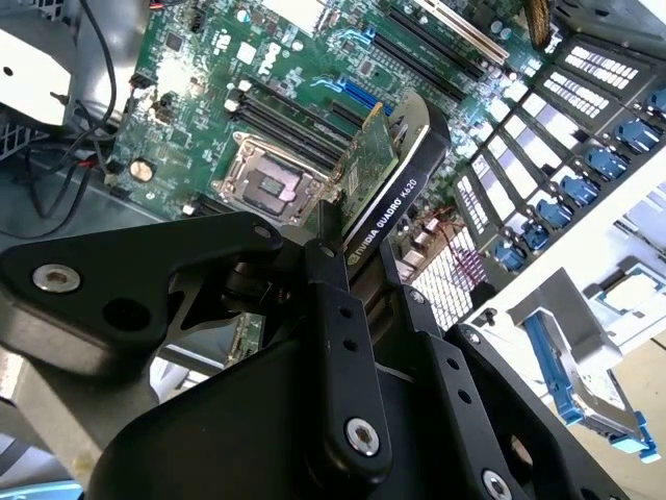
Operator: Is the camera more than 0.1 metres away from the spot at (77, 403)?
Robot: Nope.
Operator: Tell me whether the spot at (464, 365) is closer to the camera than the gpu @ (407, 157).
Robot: Yep.
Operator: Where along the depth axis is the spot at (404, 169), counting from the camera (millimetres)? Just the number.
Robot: 122
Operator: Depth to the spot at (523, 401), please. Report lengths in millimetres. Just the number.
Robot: 92
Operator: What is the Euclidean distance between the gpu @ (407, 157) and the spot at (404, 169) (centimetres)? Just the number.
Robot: 0.3
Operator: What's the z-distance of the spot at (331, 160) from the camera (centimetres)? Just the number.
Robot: 37.4
